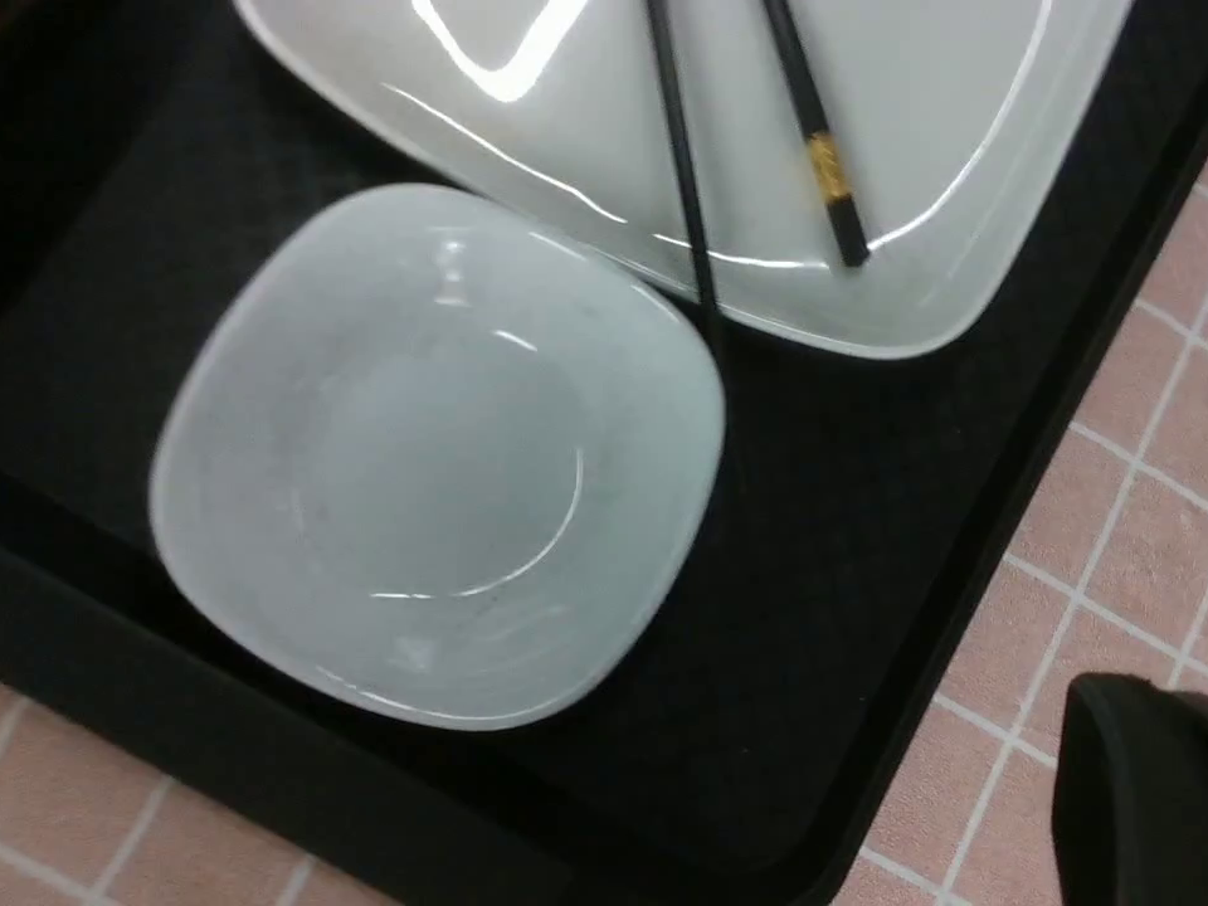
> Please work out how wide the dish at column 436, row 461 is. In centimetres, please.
12.8
